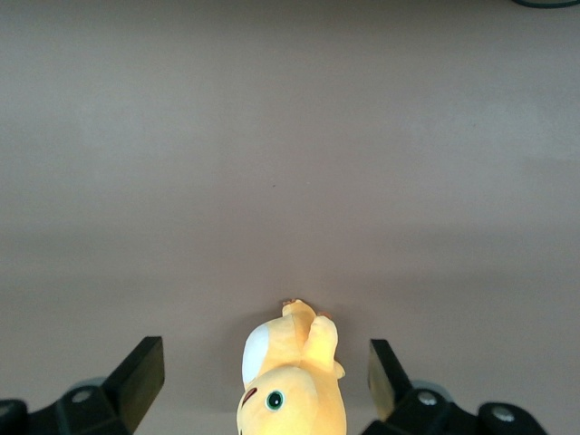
Now find how far the spot at pixel (264, 87) is from the spot at pixel (416, 362). Report lengths in mm. A rough figure will do. Reply in plain English. Taking depth into account, the spot at pixel (416, 362) and the spot at pixel (264, 87) are 483mm apart.
Pick the nearer of the spot at pixel (333, 391) and the spot at pixel (416, 362). Reply in plain English. Comparing the spot at pixel (333, 391) with the spot at pixel (416, 362), the nearer to the camera is the spot at pixel (333, 391).
Roughly how far is the spot at pixel (333, 391) from the spot at pixel (481, 285) in the actual scene (mm)? A rough figure will do. Reply in plain English. Going straight from the spot at pixel (333, 391) to the spot at pixel (481, 285) covers 276mm.
At what distance from the camera does the spot at pixel (264, 87) appear (mm)? A rough figure will do. Reply in plain English. The camera is separated from the spot at pixel (264, 87) by 513mm.
